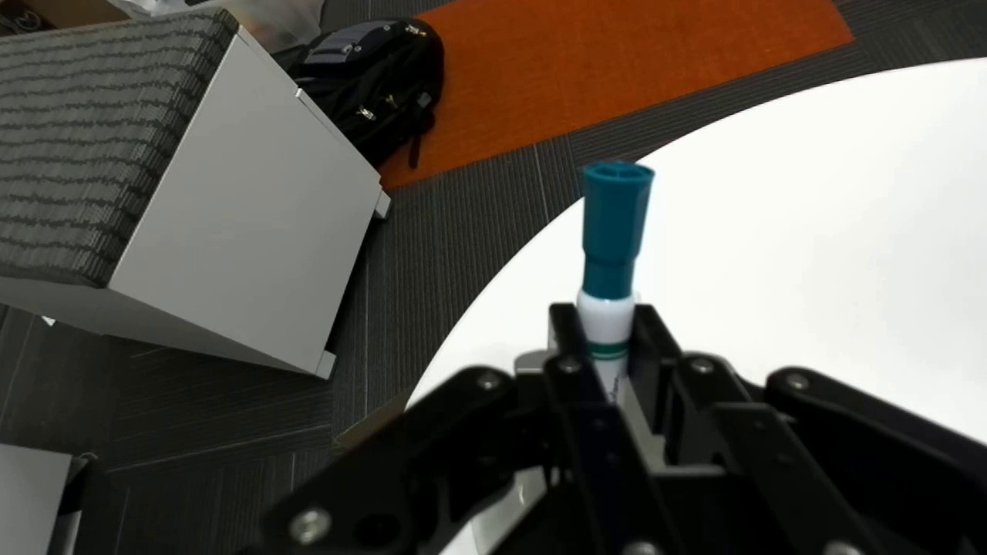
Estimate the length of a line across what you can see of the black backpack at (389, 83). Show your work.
True size ≈ 32.9 cm
Endpoints: (340, 29), (430, 128)
Size in the image = sqrt((430 - 340)^2 + (128 - 29)^2) = 134 px
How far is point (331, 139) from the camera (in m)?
1.11
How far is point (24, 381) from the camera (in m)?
1.47
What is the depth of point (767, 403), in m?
0.12
